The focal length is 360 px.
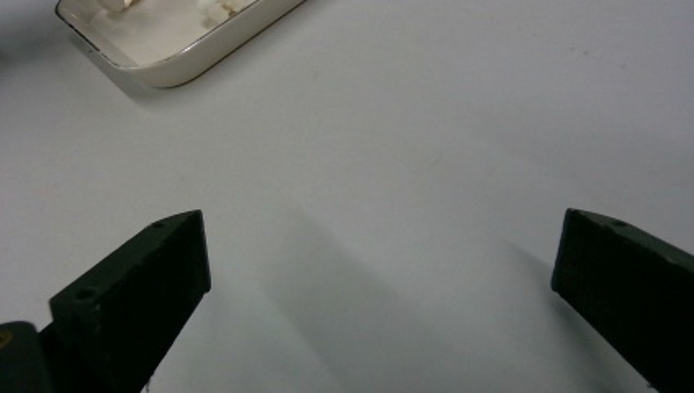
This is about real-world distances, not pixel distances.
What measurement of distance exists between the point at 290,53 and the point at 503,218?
0.14m

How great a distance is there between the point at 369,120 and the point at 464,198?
53 mm

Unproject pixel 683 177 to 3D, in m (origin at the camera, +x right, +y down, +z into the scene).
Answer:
(0.105, -0.006, 0.110)

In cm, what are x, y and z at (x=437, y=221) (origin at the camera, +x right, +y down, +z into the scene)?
(3.0, 0.8, 11.7)

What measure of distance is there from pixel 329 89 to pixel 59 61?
0.19m

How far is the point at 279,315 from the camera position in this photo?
0.357ft

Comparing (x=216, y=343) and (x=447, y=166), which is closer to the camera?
(x=216, y=343)

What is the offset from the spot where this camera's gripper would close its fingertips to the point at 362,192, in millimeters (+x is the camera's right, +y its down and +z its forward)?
(-3, -8, 16)

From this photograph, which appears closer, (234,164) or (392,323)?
(392,323)

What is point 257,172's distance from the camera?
0.14m

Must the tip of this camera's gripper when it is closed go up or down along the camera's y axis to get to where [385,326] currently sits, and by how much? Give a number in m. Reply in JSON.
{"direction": "down", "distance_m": 0.031}

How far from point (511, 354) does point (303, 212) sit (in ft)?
0.25

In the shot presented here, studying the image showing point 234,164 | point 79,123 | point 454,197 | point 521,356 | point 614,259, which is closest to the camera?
point 614,259

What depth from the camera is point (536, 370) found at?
8.9cm

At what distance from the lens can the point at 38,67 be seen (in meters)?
0.23

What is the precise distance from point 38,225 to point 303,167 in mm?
117

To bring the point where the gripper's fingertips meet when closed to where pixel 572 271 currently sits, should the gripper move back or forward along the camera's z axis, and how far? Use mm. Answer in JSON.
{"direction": "back", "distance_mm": 33}

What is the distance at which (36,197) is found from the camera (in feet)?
0.53

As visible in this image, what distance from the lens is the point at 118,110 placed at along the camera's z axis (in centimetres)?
18.6

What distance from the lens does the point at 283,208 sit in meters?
0.13

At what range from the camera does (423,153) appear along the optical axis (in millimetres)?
134

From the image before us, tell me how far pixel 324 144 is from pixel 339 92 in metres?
0.03

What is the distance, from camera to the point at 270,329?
10.7cm

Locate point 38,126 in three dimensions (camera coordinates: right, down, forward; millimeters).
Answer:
(-168, -38, 192)

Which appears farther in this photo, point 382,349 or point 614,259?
point 382,349

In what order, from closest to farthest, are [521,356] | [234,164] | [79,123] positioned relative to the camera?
1. [521,356]
2. [234,164]
3. [79,123]

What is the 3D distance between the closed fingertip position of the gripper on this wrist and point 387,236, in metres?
0.009
